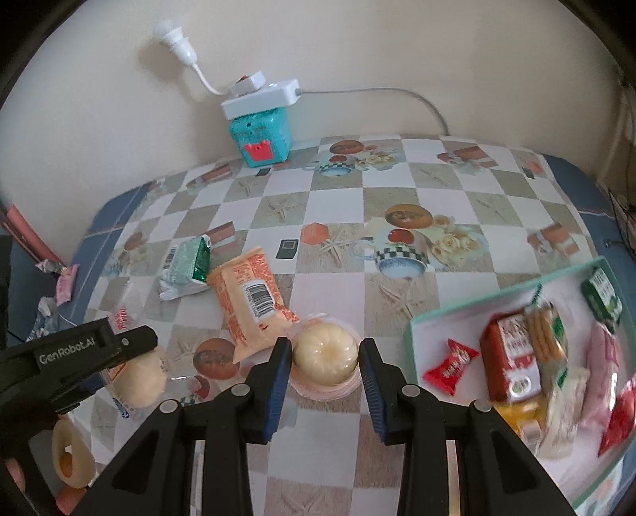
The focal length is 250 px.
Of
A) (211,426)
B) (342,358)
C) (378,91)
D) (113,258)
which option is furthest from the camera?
(113,258)

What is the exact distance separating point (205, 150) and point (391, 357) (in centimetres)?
47.6

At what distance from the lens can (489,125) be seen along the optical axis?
29.3 centimetres

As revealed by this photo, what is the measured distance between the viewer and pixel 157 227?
0.331 m

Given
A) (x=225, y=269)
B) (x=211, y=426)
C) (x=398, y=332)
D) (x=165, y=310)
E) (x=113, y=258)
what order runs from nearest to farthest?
(x=211, y=426)
(x=398, y=332)
(x=225, y=269)
(x=165, y=310)
(x=113, y=258)

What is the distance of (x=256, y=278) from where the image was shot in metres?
0.209

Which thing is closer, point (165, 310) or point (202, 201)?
point (165, 310)

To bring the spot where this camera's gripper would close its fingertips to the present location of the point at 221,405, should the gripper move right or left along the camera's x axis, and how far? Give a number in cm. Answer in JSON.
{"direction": "left", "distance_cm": 3.4}

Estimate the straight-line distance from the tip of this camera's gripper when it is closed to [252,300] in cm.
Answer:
8.6

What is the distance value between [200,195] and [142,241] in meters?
0.125

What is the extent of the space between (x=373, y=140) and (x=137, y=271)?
0.416 m

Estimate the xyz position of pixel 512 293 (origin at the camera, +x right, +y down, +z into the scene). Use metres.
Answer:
(0.156, 0.011, 0.156)

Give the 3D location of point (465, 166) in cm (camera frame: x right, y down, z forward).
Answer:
(20.8, -16.4, 28.2)

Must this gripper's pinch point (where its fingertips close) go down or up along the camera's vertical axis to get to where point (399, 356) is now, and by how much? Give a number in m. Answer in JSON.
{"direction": "down", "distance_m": 0.023}

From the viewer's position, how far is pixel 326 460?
14.4 centimetres

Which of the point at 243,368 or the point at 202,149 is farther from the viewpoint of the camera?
the point at 202,149

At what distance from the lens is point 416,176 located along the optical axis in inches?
11.13

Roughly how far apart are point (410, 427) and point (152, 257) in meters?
0.366

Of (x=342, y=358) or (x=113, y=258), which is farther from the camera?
(x=113, y=258)

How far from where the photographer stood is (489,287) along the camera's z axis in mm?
190

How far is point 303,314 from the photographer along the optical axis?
0.692ft

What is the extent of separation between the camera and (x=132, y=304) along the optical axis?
0.835 feet

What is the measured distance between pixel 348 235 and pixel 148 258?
28.7cm

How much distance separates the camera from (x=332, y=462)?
143 millimetres

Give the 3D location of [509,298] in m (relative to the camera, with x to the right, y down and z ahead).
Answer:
(0.156, 0.016, 0.160)

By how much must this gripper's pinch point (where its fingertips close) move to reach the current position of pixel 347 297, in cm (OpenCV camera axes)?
(2.1, -2.1, 8.3)

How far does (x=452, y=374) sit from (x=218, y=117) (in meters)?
0.490
